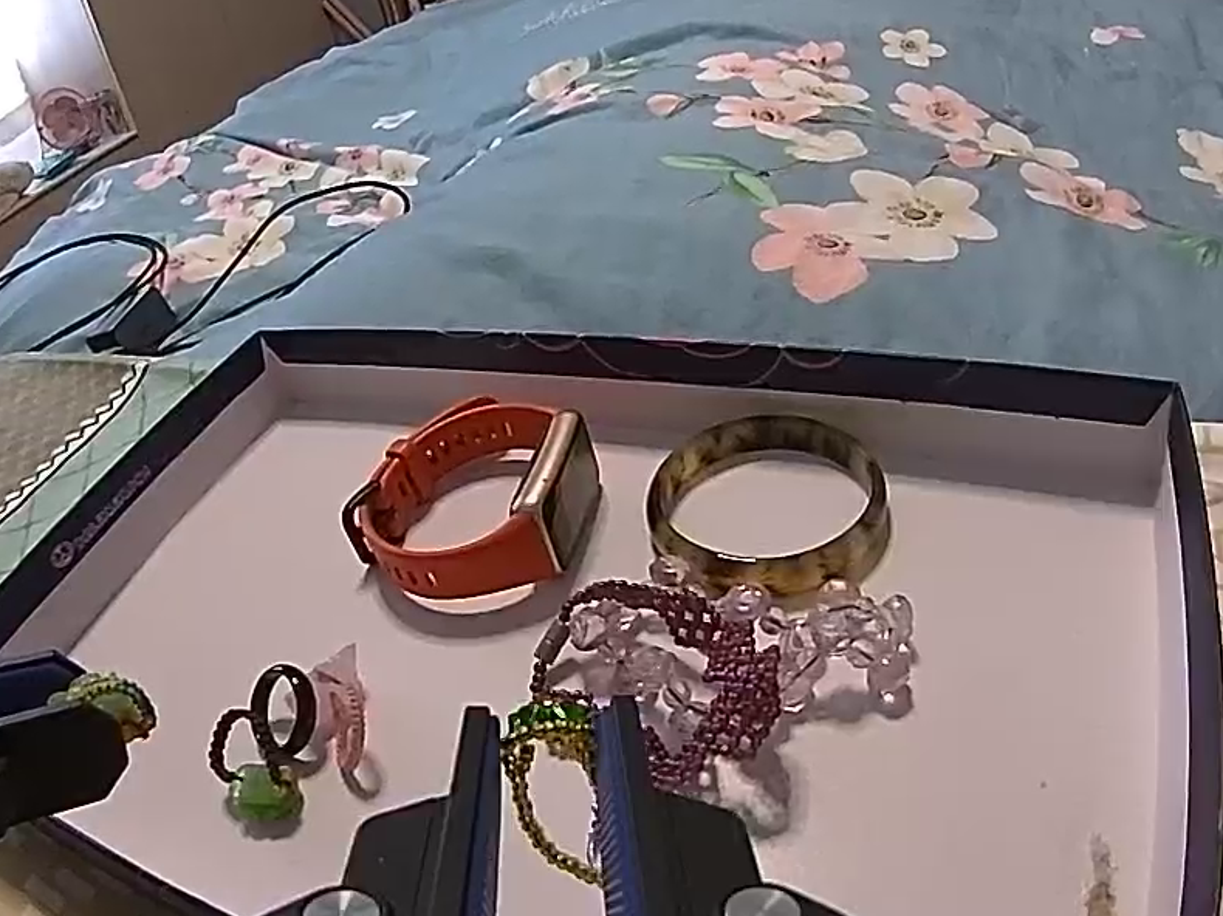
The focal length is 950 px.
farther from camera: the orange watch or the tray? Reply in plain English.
The orange watch, it's more distant.

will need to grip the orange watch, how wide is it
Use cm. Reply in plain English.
The orange watch: about 7.0 cm.

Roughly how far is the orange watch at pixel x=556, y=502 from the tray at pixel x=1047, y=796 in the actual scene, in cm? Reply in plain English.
Roughly 13.4 cm in a straight line.

